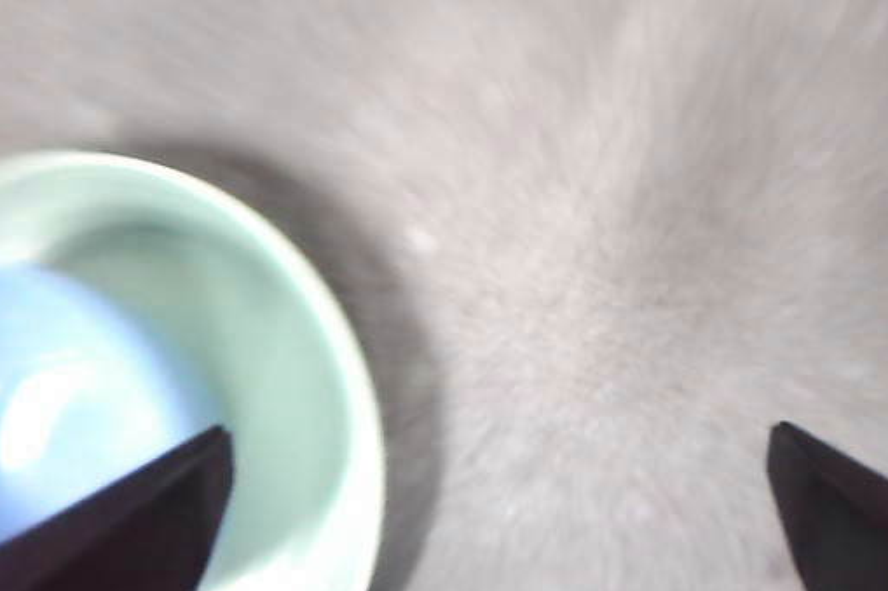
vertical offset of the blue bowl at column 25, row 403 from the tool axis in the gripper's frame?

Down: 6.1 centimetres.

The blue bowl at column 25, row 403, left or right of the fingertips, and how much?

Left: 15.2 centimetres.

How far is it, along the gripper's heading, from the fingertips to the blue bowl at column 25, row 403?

11.4 centimetres.

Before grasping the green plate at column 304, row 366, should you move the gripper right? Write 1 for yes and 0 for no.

0

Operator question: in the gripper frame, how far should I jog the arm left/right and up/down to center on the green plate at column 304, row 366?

Left: 6.1 centimetres / down: 4.5 centimetres.

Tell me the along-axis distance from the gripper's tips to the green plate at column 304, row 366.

10.8 centimetres.

